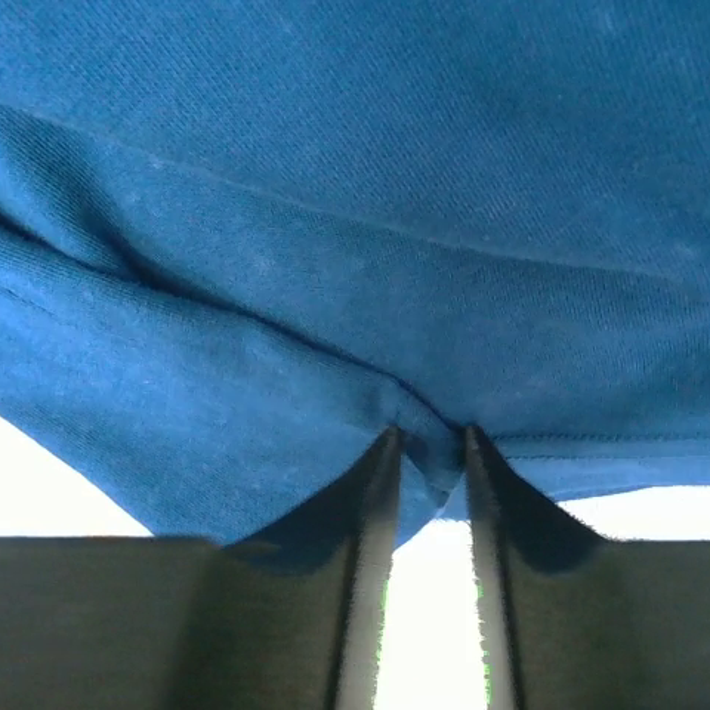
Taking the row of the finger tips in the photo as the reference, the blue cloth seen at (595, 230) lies above it.
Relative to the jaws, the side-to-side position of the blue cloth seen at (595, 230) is 2.6 cm right.
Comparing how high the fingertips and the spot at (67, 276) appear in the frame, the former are lower.
